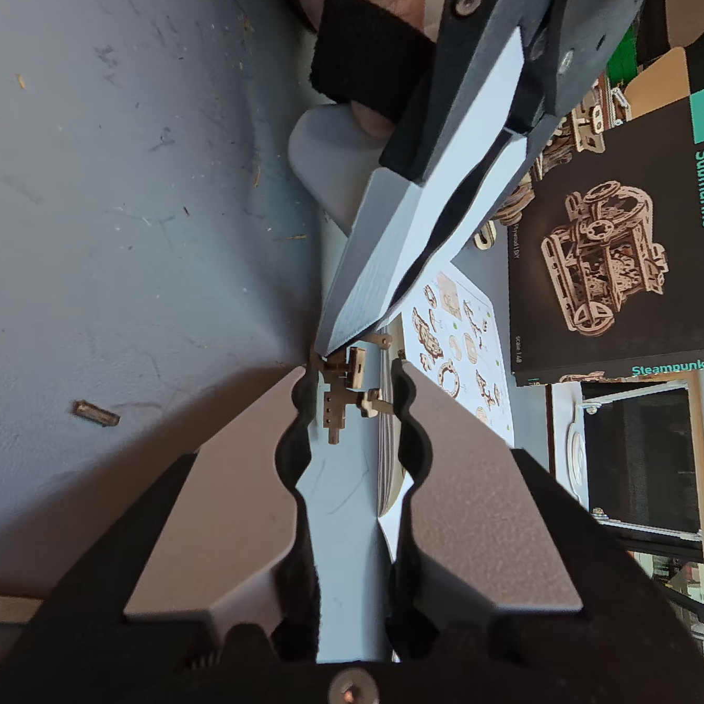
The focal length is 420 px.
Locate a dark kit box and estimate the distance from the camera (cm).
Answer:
(646, 254), 30.8 cm

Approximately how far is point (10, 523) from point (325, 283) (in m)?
0.125

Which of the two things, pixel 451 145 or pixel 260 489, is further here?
pixel 451 145

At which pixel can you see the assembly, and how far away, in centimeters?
(340,390), 15.2 centimeters

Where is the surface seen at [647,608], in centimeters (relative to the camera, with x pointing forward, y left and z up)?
(5.8, -4.5, -3.9)

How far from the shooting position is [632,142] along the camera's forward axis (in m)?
0.337

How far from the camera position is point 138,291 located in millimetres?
113

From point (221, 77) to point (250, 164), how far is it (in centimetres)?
2.6

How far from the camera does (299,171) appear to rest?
149mm

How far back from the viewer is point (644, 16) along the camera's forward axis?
2.766 metres

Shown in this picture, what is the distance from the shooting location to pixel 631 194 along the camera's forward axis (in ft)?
1.071

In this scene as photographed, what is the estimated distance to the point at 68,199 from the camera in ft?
0.343

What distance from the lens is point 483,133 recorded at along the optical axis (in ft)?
0.418

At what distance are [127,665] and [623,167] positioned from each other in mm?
411

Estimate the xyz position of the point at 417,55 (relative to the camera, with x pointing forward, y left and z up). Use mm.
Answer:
(123, -18, 77)

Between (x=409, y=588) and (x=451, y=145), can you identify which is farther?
(x=451, y=145)

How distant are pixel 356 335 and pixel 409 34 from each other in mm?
83

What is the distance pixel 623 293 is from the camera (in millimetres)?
310
